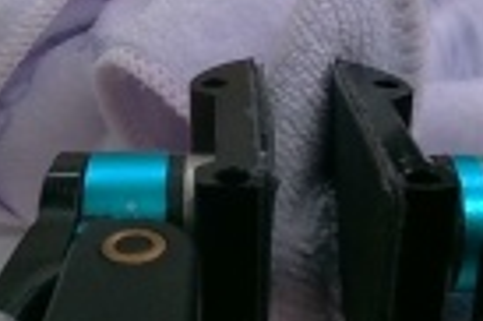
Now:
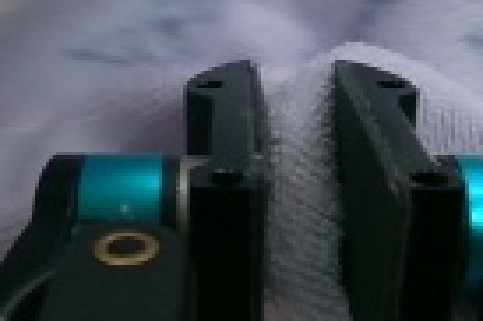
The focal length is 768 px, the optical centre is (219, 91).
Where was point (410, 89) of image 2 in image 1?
on the gripper
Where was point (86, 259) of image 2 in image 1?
on the gripper
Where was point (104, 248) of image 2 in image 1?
on the gripper
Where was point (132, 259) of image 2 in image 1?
on the gripper
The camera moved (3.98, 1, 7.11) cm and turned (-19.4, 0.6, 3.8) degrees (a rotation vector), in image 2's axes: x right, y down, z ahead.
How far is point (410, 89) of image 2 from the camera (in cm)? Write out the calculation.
Same point in image 1: it moves with the camera, so can't triangulate
Depth ~ 9.3 cm
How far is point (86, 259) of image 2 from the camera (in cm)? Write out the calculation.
Same point in image 1: it moves with the camera, so can't triangulate
Depth ~ 6.6 cm
